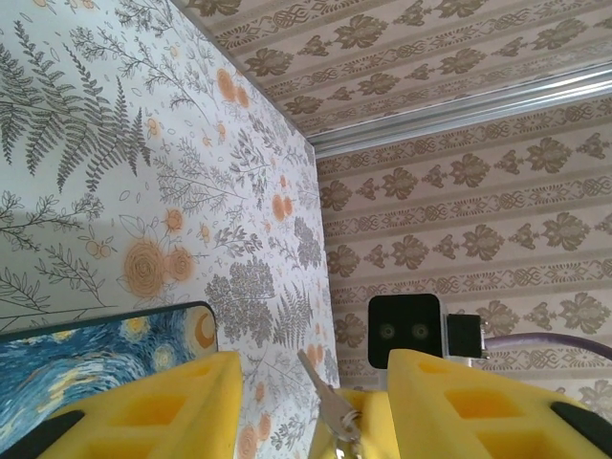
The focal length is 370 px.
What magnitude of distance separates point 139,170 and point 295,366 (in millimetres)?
350

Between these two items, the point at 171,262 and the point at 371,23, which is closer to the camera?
the point at 171,262

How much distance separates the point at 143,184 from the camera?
29.7cm

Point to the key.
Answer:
[317,383]

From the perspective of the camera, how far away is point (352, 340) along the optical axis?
74.4 centimetres

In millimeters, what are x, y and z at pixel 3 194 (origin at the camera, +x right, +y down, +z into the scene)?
(-163, -19, 197)

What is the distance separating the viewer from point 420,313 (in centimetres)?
20.4

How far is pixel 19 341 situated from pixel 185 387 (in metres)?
0.091

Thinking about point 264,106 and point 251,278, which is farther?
point 264,106

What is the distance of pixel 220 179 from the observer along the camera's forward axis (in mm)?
408

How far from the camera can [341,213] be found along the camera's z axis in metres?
0.793

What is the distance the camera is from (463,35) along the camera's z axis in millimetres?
530

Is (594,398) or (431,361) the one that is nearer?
(431,361)

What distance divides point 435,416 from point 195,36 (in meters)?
0.444

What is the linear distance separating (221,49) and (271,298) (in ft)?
1.064

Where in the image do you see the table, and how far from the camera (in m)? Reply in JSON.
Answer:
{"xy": [116, 143], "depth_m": 0.275}

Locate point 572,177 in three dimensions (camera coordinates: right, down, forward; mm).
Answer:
(467, -93, 654)

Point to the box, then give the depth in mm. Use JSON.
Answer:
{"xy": [86, 349], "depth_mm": 147}

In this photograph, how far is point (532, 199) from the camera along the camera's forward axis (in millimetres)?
672

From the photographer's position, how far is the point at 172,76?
35.4cm
